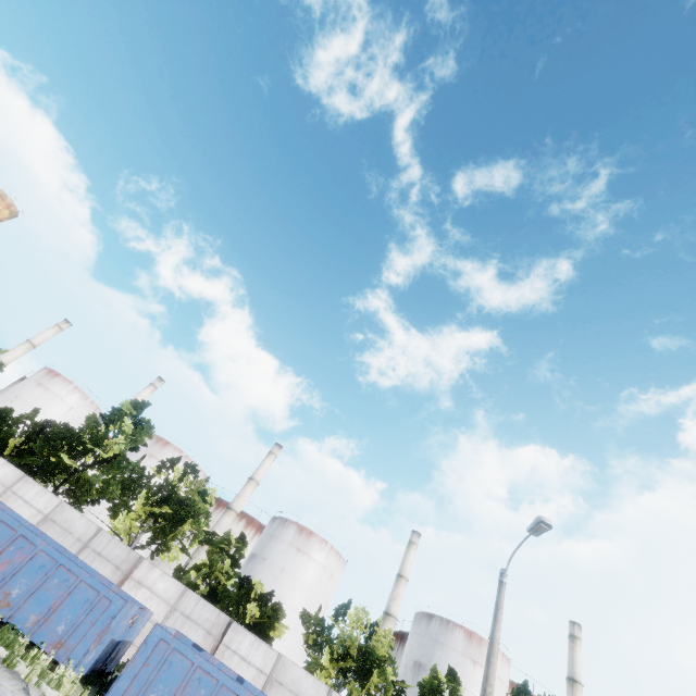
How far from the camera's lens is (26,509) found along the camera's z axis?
62.5 ft

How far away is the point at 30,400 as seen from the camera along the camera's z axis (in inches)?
2053

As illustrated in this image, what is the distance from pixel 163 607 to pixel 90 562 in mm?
4516

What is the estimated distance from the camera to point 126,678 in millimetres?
10984

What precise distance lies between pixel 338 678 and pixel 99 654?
15151mm

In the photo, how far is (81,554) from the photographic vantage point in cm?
1820

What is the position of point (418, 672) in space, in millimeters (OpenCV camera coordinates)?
(8686, 40198, 43094)

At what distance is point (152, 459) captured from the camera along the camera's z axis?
50125mm

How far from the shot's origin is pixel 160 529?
74.3ft

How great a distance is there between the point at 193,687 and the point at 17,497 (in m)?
15.9

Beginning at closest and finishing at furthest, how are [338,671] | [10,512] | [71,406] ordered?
[10,512], [338,671], [71,406]

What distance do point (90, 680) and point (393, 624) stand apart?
43376 mm

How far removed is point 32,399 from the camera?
52.3m

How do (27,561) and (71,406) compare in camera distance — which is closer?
(27,561)

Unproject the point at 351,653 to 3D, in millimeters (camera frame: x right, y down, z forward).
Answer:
(202, 16216, 18500)

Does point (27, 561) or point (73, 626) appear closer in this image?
point (73, 626)

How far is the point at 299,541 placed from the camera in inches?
1855

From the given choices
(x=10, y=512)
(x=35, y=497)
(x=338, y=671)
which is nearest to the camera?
(x=10, y=512)

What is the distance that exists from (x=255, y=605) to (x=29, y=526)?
12.4m

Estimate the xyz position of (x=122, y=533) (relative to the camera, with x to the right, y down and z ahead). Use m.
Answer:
(-13.83, 11.36, 21.33)

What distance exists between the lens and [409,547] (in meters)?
51.2

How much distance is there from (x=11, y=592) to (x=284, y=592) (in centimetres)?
3848

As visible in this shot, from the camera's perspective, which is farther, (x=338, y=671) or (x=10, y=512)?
(x=338, y=671)
